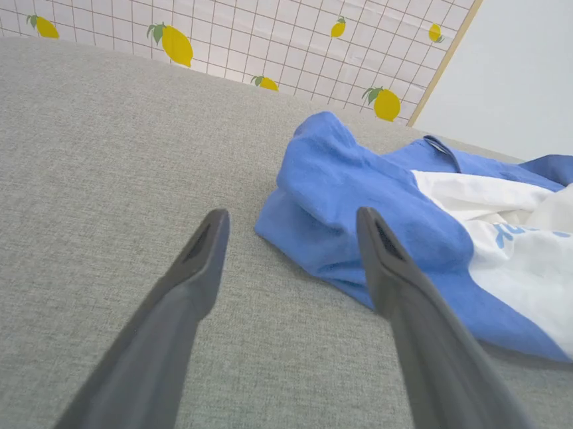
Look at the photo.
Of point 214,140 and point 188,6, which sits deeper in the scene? Point 188,6
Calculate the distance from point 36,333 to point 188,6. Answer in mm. 839 mm
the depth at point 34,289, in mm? 149 mm
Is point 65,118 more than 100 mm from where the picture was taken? Yes
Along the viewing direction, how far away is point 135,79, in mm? 315 mm
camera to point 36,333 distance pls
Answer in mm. 138 mm
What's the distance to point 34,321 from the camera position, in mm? 140 mm
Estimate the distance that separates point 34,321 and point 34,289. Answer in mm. 17 mm
